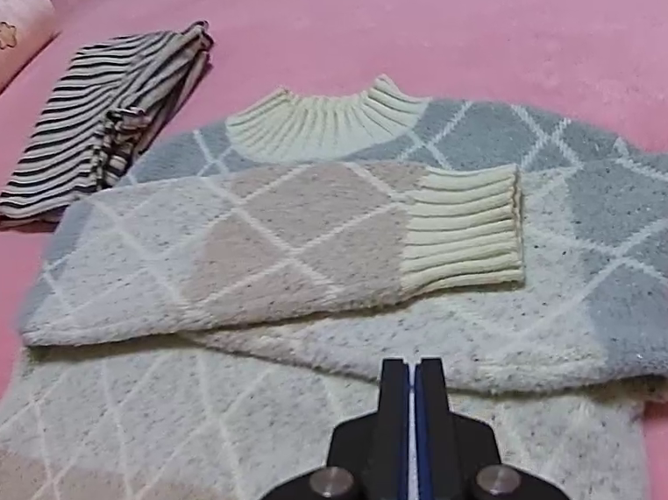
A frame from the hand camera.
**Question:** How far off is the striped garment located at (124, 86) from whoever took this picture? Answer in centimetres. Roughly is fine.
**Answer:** Roughly 52 centimetres.

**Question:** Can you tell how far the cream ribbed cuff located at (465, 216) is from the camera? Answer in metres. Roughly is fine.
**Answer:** Roughly 0.31 metres.

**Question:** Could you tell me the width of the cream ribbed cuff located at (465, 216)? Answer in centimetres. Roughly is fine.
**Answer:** Roughly 7 centimetres.

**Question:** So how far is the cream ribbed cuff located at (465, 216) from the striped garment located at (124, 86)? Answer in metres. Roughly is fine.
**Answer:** Roughly 0.44 metres.

